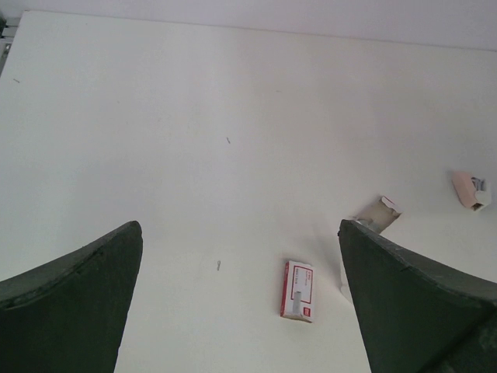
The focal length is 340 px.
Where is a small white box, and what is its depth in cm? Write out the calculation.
Pixel: (297, 310)
Edge pixels: (296, 320), (302, 263)
Size in the image = sqrt((302 - 296)^2 + (320 - 263)^2) = 57 px
Actual size: about 6.7 cm
Depth = focal length * actual size / size in the image = 340 * 6.7 / 57 = 40.0 cm
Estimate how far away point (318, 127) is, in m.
0.571
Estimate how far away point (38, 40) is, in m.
0.561
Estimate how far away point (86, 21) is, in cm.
60.6
